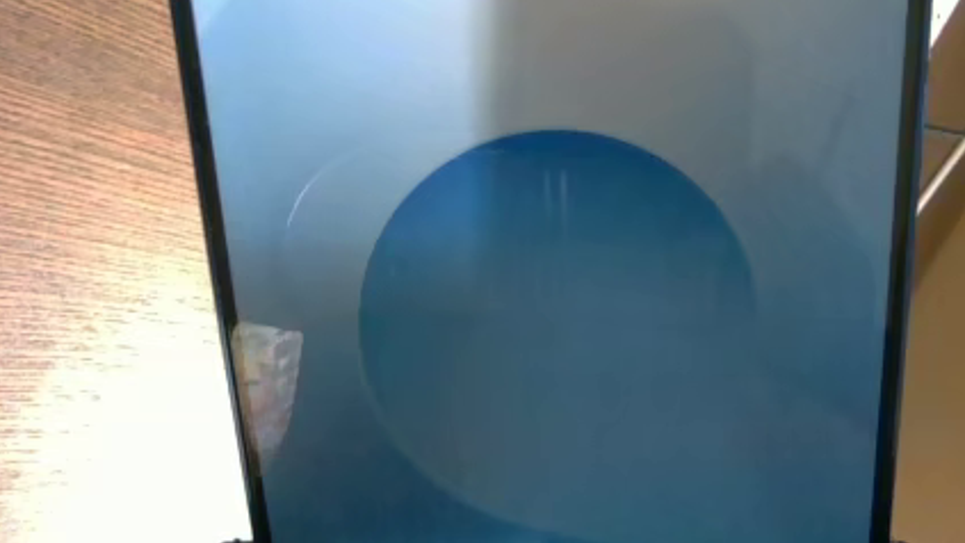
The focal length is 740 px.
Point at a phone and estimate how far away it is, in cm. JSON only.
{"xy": [555, 117], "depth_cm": 7.9}
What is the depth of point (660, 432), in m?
0.086
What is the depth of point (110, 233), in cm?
21.7
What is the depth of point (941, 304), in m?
0.845
